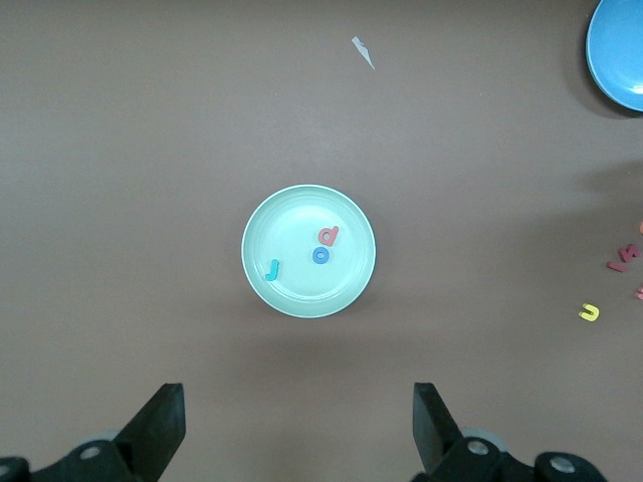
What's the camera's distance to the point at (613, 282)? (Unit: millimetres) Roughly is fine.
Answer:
roughly 594 millimeters
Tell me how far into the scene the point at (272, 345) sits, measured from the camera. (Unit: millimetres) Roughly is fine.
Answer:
roughly 612 millimeters
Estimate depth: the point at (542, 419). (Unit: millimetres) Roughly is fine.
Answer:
roughly 615 millimeters
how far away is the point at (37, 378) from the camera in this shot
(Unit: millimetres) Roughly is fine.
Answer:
roughly 623 millimeters
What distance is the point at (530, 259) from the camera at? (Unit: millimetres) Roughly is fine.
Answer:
roughly 593 millimeters
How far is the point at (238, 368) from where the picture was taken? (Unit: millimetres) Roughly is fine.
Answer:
roughly 616 millimeters
